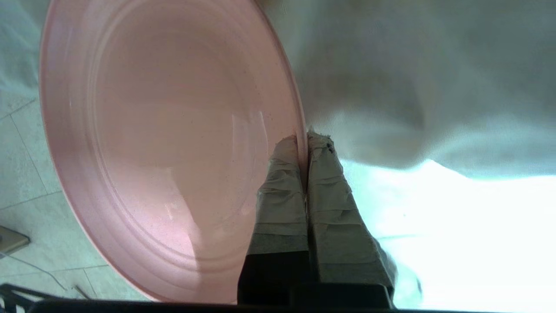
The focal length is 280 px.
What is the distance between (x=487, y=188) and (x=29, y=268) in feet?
6.033

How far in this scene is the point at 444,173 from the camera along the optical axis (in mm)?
576

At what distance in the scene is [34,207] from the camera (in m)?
1.180

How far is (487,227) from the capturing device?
1.876ft

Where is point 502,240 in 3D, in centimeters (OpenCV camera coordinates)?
(45.9, 16.8, 56.9)

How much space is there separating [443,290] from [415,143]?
35.4 centimetres

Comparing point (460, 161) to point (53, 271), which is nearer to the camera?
point (460, 161)

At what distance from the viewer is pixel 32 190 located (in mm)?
1154

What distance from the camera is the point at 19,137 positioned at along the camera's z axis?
1.088 metres

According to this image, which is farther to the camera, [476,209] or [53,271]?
[53,271]

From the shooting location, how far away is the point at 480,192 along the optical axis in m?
0.560

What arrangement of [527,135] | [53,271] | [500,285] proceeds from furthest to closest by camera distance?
[53,271], [500,285], [527,135]

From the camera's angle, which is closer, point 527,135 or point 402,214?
point 527,135

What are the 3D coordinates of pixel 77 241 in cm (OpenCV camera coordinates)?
(-81.9, 33.8, 113.9)

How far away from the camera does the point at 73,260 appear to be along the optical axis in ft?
3.894

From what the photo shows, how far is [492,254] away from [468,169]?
0.192 meters

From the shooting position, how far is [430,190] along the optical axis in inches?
23.38

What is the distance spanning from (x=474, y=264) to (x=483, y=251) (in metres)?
0.039

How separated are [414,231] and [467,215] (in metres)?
0.110

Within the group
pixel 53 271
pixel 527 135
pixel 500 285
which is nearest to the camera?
pixel 527 135

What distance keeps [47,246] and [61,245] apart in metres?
0.102

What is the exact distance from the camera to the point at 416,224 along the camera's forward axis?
2.045 ft

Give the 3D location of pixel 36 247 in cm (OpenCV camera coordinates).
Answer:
(-109.2, 40.2, 126.2)
